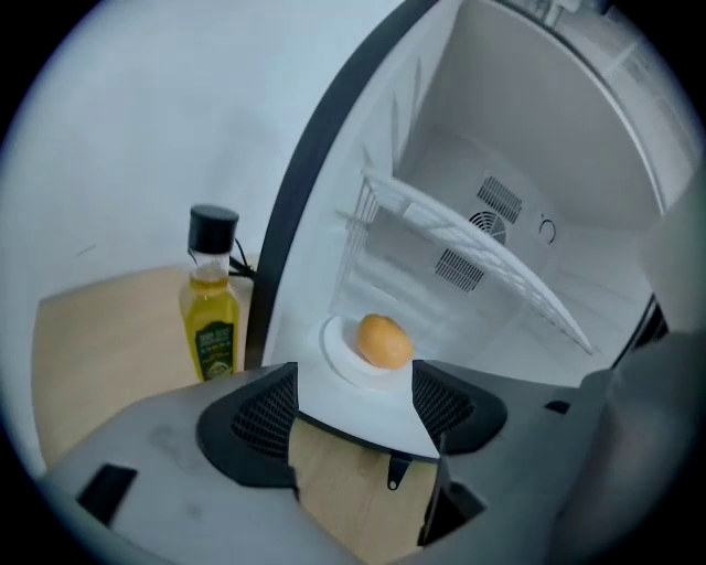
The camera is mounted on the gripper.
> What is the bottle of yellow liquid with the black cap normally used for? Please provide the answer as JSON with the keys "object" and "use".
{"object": "bottle", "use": "storing and pouring liquid"}
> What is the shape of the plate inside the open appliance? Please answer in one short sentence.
The plate is round.
> distance camera the round orange food @ <382, 340>
(Unit: inches) Roughly is fine.
8in
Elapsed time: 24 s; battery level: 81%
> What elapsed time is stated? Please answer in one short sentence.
The stated elapsed time is 24 s.
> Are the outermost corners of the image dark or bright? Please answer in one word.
Dark
